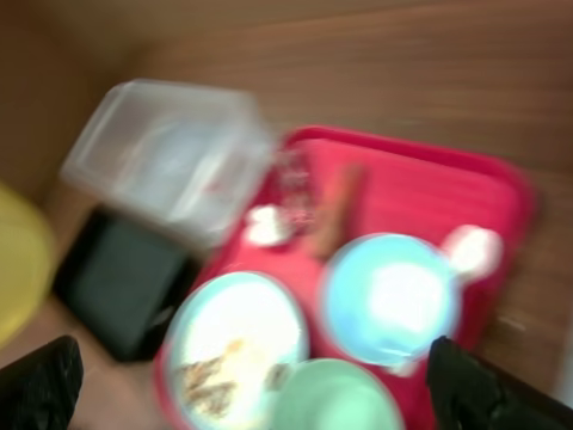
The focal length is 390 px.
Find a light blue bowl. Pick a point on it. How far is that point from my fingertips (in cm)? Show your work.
Where the fingertips would meet: pixel (253, 356), depth ≈ 9.5 cm
Light blue bowl: pixel (392, 294), depth ≈ 38.3 cm
Forward = object depth − fingertip depth = 38.3 − 9.5 = 28.8 cm
Right of the fingertips ≈ 13.7 cm
Down from the fingertips ≈ 4.5 cm
Straight-line distance = √(forward² + right² + down²) = √(28.8² + 13.7² + 4.5²) = 32.2 cm
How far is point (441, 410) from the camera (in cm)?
8.8
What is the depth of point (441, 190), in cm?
40.7
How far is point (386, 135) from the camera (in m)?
0.471
